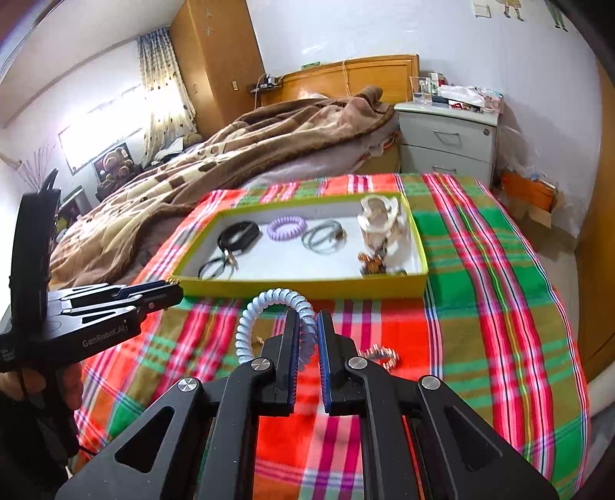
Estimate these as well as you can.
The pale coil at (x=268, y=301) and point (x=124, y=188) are 1.71 metres apart.
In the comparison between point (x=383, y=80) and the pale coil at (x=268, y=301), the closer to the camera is the pale coil at (x=268, y=301).
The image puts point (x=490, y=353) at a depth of 0.14 metres.
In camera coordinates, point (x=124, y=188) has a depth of 1.22 metres.
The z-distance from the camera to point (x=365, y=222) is 0.24 metres.
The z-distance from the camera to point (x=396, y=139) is 0.84 metres.
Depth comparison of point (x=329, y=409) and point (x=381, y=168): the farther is point (x=381, y=168).
